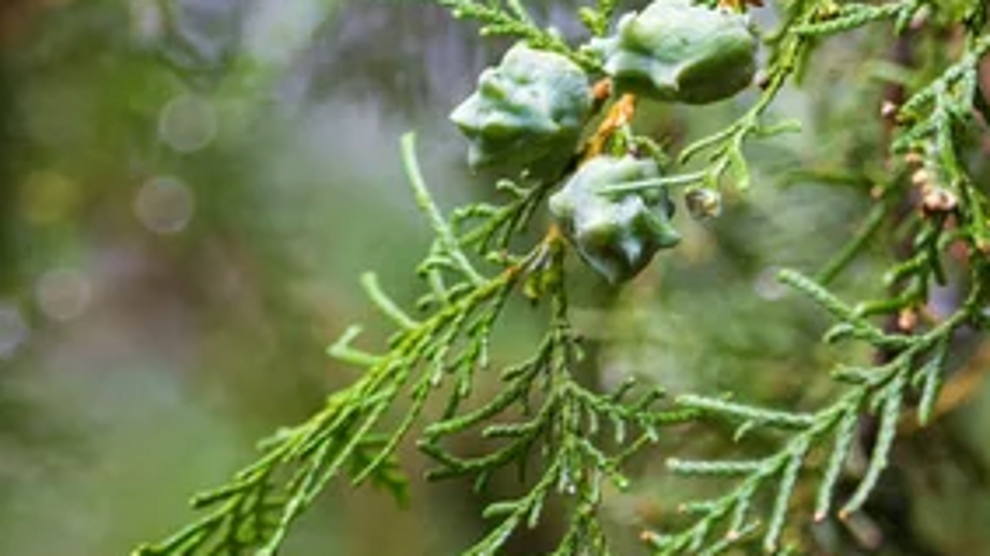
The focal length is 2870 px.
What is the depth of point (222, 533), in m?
0.33
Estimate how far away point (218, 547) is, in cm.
32.7
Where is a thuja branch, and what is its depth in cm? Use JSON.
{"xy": [281, 501], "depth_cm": 32.6}
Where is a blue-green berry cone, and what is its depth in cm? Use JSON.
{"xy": [680, 50], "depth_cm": 29.8}
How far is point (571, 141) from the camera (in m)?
0.31
